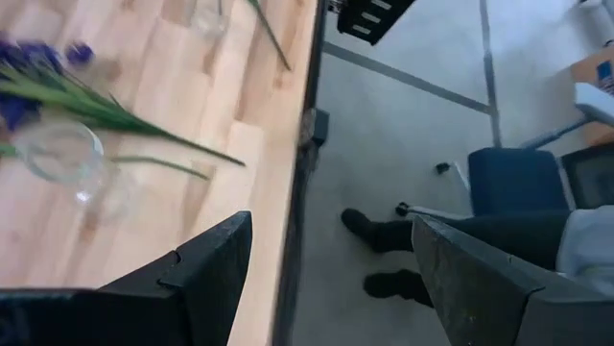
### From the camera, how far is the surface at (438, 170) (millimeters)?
1694 millimeters

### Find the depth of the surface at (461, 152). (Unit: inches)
71.5 inches

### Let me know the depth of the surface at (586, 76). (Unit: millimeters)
2442 millimeters

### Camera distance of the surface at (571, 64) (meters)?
2.613 meters

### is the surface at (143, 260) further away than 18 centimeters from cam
yes

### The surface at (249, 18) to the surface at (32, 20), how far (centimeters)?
27.1 centimeters

